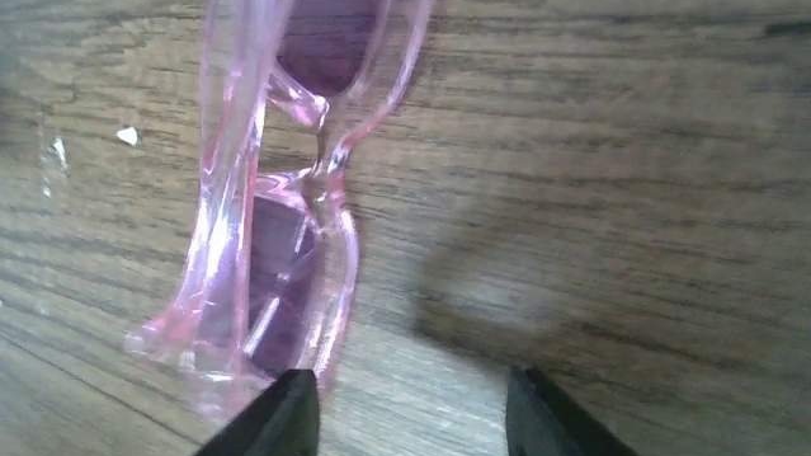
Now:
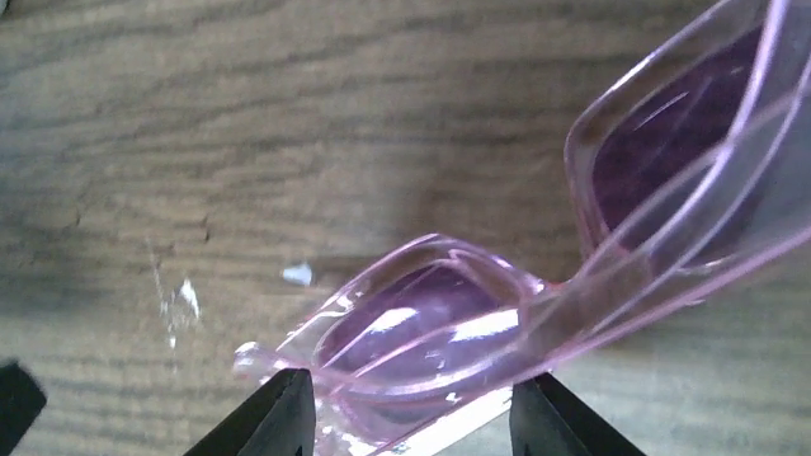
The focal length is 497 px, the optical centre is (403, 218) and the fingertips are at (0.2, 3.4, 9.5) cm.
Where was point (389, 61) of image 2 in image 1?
out of view
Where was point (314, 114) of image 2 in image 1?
out of view
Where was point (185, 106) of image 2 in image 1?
out of view
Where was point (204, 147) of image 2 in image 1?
[77, 19]
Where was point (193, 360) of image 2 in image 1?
[58, 210]
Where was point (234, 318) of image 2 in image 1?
[86, 173]
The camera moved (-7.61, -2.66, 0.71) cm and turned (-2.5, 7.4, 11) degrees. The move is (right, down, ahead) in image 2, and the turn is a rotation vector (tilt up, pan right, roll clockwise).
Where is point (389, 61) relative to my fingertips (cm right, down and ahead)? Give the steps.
In image 1: out of view, so can't triangulate
Depth ~ 10.3 cm
Right of the camera = (x - centre x) * depth / focal length = (389 - 403) * 10.3 / 497 = -0.3 cm
Down from the camera = (y - centre y) * depth / focal length = (61 - 218) * 10.3 / 497 = -3.3 cm
From the fingertips = (right, down, depth) - fingertips = (-0.3, -3.3, 10.3) - (0.2, 3.4, 9.5) = (-0.5, -6.7, 0.8) cm
Between the fingers? no
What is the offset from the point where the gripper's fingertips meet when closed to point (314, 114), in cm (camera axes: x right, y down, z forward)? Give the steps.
In image 1: out of view, so can't triangulate
Depth ~ 11.1 cm
Right of the camera = (x - centre x) * depth / focal length = (314 - 403) * 11.1 / 497 = -2.0 cm
Down from the camera = (y - centre y) * depth / focal length = (114 - 218) * 11.1 / 497 = -2.3 cm
From the fingertips = (right, down, depth) - fingertips = (-2.0, -2.3, 11.1) - (0.2, 3.4, 9.5) = (-2.2, -5.7, 1.6) cm
Between the fingers? no
